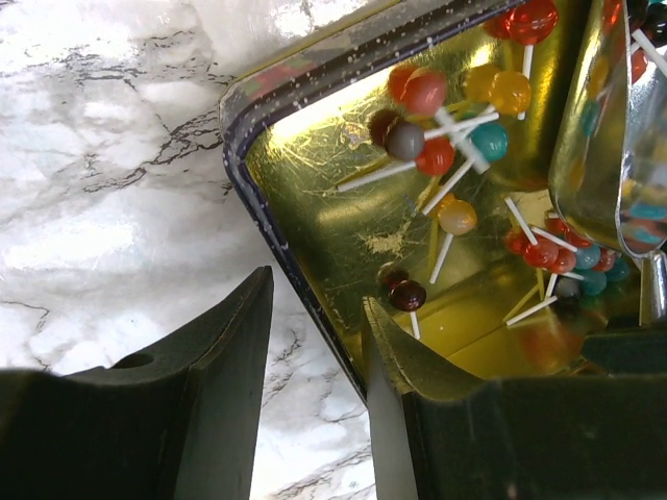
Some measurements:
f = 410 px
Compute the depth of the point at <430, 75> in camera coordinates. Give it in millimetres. 138
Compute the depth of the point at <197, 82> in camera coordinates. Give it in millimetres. 135
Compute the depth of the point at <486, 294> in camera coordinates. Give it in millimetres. 206
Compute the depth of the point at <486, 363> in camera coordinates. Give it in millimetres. 203
